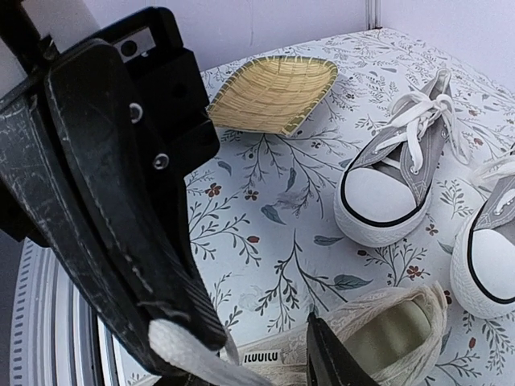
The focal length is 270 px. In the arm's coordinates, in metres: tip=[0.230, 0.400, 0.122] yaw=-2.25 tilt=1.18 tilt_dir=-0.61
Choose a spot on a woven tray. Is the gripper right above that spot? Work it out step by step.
Woven tray: at (269, 96)
Where the gripper would land: (279, 351)
Offset right in the picture: about 0.003 m
Offset up in the picture: about 0.352 m
Picture right, in the arm's axes = (cos(yaw), sin(yaw)) = (cos(-2.25), sin(-2.25)) = (-0.628, -0.778)
Picture up, in the arm's axes = (-sin(yaw), cos(yaw)) = (0.778, -0.628)
Move = offset right * picture right + offset up * picture up = 0.003 * (-0.628, -0.778) + 0.352 * (0.778, -0.628) = (0.272, -0.223) m
Target = tip + move = (0.230, 0.400) + (0.272, -0.223) = (0.502, 0.177) m
Distance to move = sqrt(0.272^2 + (-0.223)^2) = 0.352 m
Lined up (within 0.02 m)? 0.352 >= 0.02, so no
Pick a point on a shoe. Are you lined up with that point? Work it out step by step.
Shoe: at (383, 190)
Where the gripper would land: (279, 351)
Offset right in the picture: about 0.092 m
Offset up in the picture: about 0.115 m
Picture right, in the arm's axes = (cos(yaw), sin(yaw)) = (cos(-2.25), sin(-2.25)) = (-0.628, -0.778)
Picture up, in the arm's axes = (-sin(yaw), cos(yaw)) = (0.778, -0.628)
Move = offset right * picture right + offset up * picture up = 0.092 * (-0.628, -0.778) + 0.115 * (0.778, -0.628) = (0.032, -0.144) m
Target = tip + move = (0.230, 0.400) + (0.032, -0.144) = (0.262, 0.256) m
Distance to move = sqrt(0.032^2 + (-0.144)^2) = 0.148 m
Lined up (within 0.02 m)? 0.148 >= 0.02, so no
